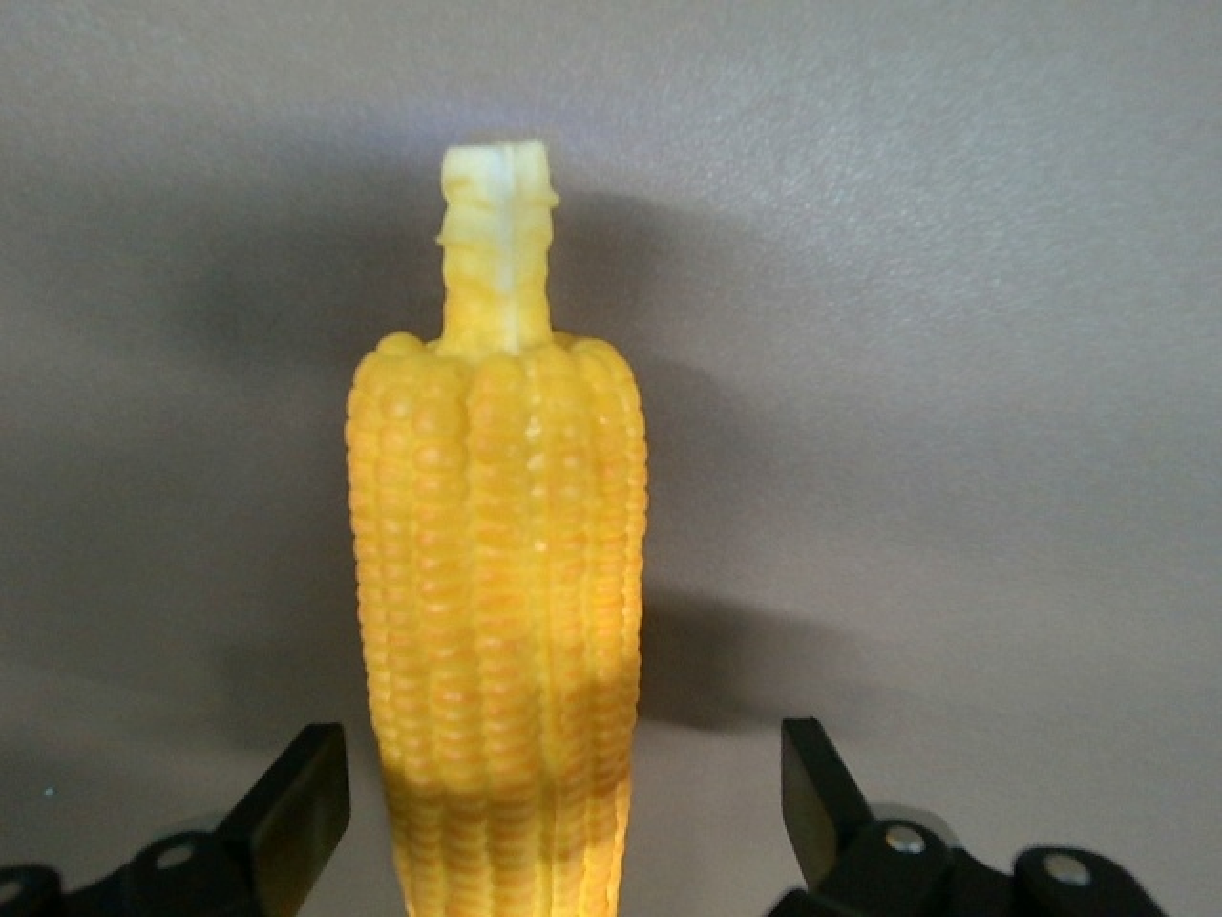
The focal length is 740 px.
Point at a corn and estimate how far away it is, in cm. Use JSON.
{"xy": [493, 434], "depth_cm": 10.8}
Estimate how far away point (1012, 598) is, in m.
0.155
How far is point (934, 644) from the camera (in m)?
0.159
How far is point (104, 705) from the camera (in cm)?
17.0
